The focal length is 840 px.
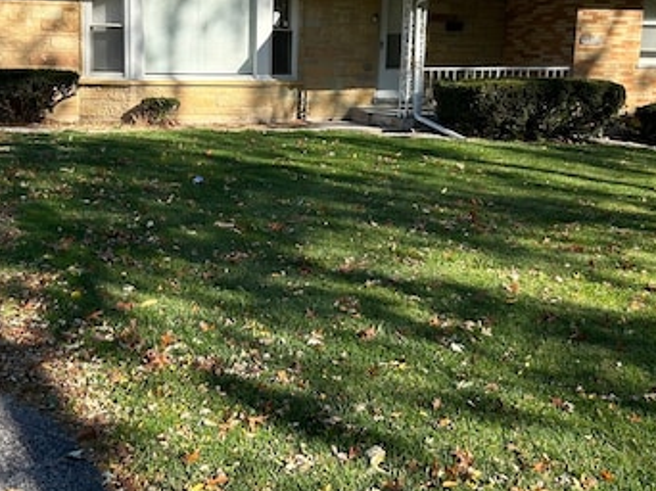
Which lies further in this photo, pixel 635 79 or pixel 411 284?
pixel 635 79

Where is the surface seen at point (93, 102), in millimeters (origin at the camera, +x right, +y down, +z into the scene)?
(-3919, -2379, 13628)

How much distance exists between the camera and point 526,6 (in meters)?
15.7

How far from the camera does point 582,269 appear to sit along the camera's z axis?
20.2 ft

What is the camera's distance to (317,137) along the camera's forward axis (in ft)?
40.3

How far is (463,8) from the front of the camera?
1604cm

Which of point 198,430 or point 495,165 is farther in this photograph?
point 495,165

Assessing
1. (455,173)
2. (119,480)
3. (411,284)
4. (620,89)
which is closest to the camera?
(119,480)

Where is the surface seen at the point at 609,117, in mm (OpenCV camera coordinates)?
(4418, -2039, 13738)

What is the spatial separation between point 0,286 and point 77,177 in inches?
128

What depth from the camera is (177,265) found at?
5594mm

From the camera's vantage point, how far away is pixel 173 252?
5.89 m

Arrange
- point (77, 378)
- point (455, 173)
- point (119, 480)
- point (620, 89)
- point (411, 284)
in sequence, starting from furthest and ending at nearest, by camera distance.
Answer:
1. point (620, 89)
2. point (455, 173)
3. point (411, 284)
4. point (77, 378)
5. point (119, 480)

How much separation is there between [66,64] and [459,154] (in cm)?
666

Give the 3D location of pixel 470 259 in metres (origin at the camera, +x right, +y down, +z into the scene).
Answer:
(1.01, 0.09, 6.18)

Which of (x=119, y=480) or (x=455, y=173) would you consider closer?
(x=119, y=480)

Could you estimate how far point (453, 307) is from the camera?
5.13 meters

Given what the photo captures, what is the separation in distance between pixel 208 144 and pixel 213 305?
6.29 metres

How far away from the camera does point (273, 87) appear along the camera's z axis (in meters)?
14.7

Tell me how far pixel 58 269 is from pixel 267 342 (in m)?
1.73

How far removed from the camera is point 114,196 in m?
7.45

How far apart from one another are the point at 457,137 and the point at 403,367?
9.13m

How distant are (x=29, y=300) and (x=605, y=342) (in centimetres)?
323
